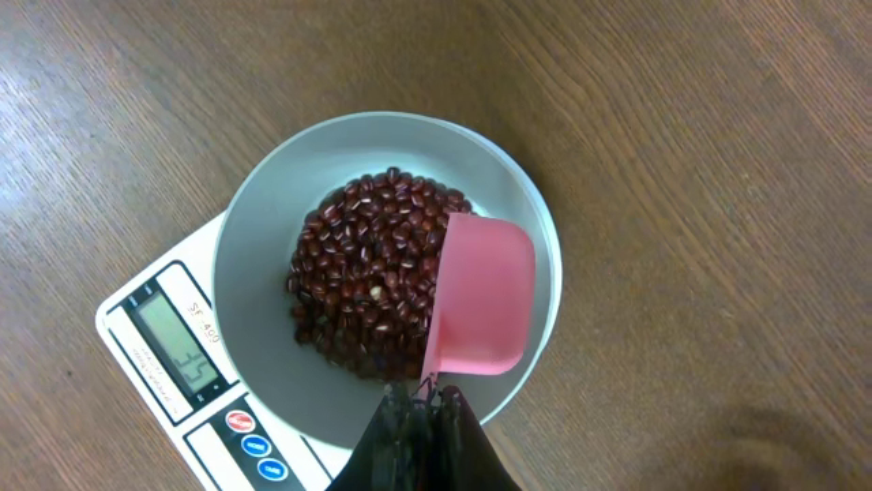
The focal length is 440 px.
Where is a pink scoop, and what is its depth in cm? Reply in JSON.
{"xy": [480, 303], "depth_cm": 11.3}
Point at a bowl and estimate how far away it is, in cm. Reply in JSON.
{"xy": [252, 266], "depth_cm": 16.9}
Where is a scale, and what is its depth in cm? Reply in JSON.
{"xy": [172, 375], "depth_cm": 22.2}
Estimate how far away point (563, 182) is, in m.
0.240
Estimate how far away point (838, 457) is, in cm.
23.8
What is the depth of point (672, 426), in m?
0.238
